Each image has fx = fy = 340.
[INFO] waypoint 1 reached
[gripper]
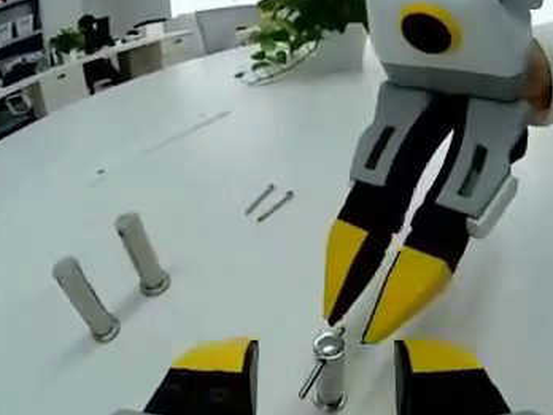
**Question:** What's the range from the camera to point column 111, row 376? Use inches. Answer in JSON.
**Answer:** {"value_in": 7.3}

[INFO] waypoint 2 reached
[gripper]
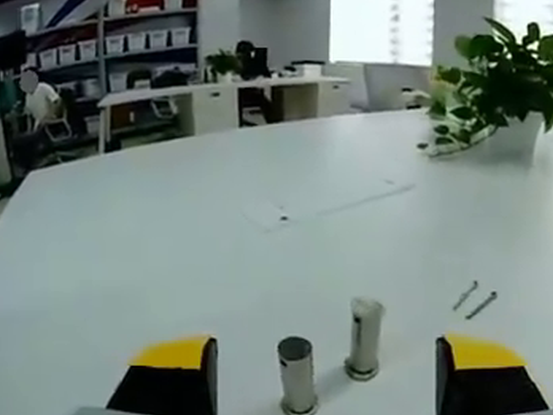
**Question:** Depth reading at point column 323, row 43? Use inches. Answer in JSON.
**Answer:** {"value_in": 165.3}

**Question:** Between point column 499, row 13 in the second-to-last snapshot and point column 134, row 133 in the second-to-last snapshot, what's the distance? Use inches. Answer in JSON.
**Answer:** {"value_in": 22.1}

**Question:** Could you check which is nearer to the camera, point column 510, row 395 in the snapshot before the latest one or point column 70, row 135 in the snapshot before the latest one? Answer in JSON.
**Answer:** {"value": "point column 510, row 395 in the snapshot before the latest one"}

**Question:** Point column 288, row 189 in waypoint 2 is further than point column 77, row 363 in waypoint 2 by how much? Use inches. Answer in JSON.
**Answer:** {"value_in": 12.7}

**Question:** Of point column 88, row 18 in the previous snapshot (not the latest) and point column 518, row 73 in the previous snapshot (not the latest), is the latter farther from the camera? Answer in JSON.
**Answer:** {"value": false}

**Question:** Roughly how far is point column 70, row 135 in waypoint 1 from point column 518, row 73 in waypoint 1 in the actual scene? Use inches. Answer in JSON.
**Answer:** {"value_in": 28.5}

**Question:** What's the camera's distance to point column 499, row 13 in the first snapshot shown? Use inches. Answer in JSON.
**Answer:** {"value_in": 3.7}

